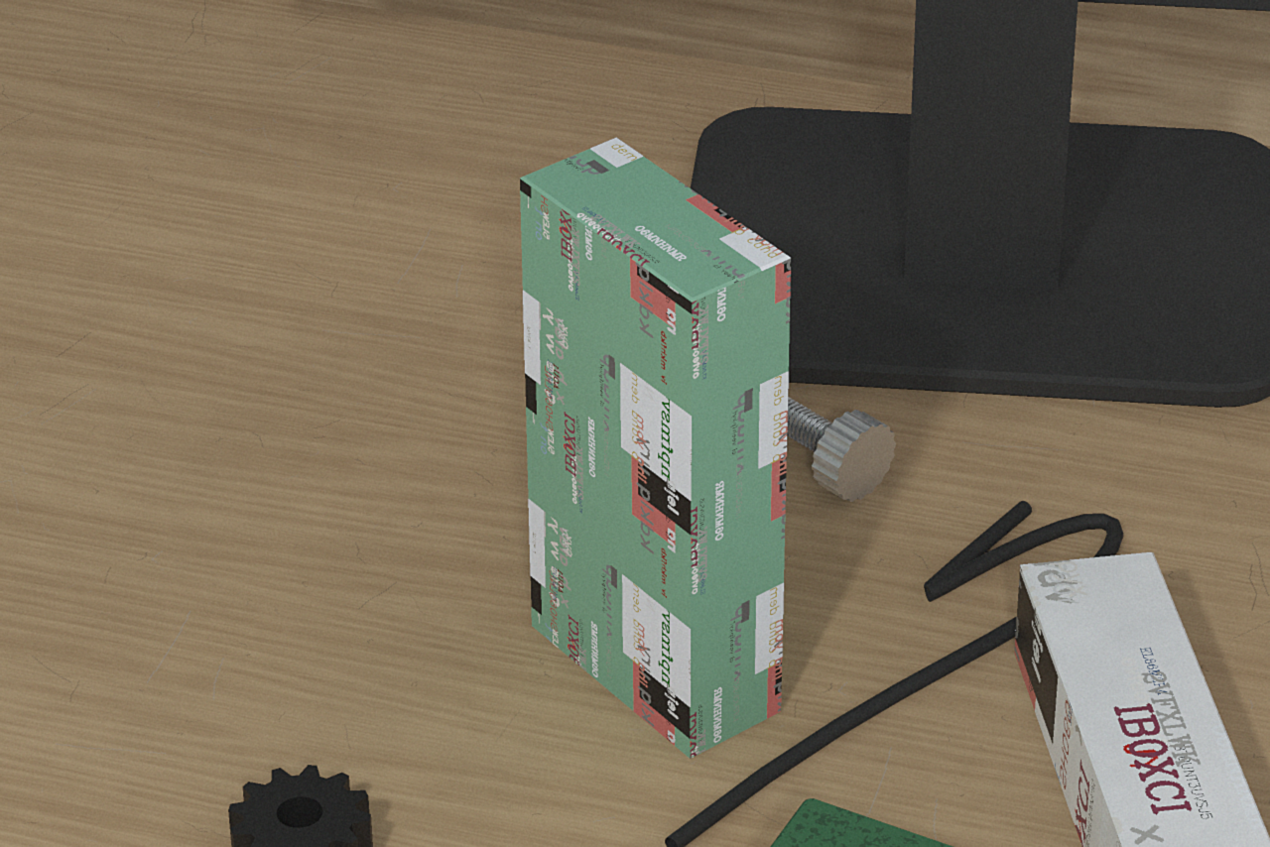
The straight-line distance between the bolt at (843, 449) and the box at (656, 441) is 16cm.
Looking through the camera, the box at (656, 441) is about 116cm away.
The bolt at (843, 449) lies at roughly 131cm from the camera.
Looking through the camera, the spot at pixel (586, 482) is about 120cm away.
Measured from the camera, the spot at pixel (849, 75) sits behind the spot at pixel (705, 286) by 60cm.
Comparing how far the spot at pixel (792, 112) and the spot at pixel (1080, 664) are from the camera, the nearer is the spot at pixel (1080, 664).
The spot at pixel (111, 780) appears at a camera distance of 121cm.
